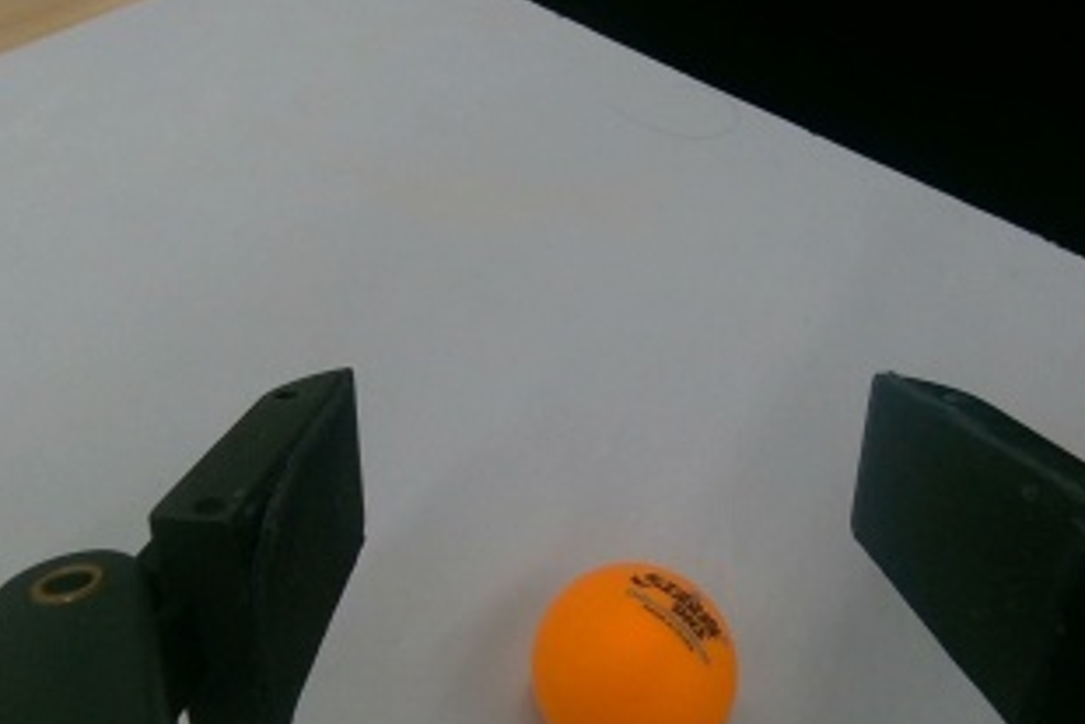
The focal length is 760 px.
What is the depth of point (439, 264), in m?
0.238
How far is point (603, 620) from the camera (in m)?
0.138
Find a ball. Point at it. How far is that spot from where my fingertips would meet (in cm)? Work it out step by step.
Where the fingertips would meet: at (599, 426), depth ≈ 11.2 cm
Ball: at (635, 666), depth ≈ 13.3 cm
Forward = object depth − fingertip depth = 13.3 − 11.2 = 2.1 cm
Right of the fingertips ≈ 0.8 cm
Down from the fingertips ≈ 4.3 cm
Straight-line distance = √(forward² + right² + down²) = √(2.1² + 0.8² + 4.3²) = 4.9 cm
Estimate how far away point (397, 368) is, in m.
0.211
